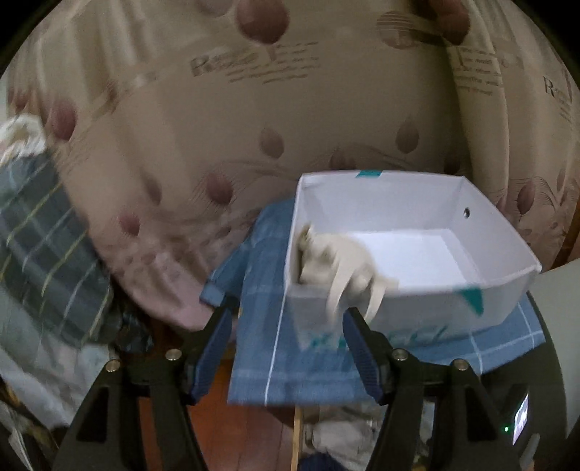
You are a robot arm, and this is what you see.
The blue checked cloth @ (283, 348) or the beige patterned bedcover @ (218, 138): which one is farther away from the camera? Answer: The beige patterned bedcover.
So how far away from us is the cream garment @ (344, 268) in this picture in mm? Roughly is fine. Say it as you would aloud. Answer: One hundred fifty millimetres.
i need the depth for the point at (295, 315)
Answer in mm. Roughly is fine. Say it as you would aloud. Answer: One hundred eighty-two millimetres.
what's the real distance the blue checked cloth @ (283, 348) to the white box @ (417, 308)
Answer in mm. Roughly is fine. Say it as you would aloud. Answer: One hundred fifty-four millimetres.
How far is the white box @ (417, 308) from where the picture was taken in mm? Roughly is fine. Say it as you would aloud. Answer: One hundred fifty-nine millimetres.
In this picture, how far from the camera is the point at (165, 276) in mm? Roughly is fine. Say it as you would aloud. Answer: Five hundred fifty-eight millimetres.
